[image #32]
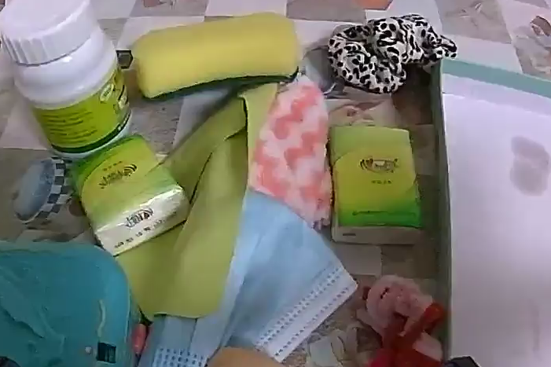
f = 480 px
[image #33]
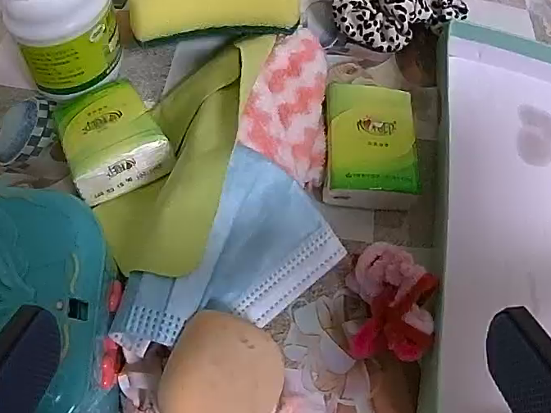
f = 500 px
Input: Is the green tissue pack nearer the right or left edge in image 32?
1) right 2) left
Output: 1
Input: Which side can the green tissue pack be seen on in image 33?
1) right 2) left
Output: 2
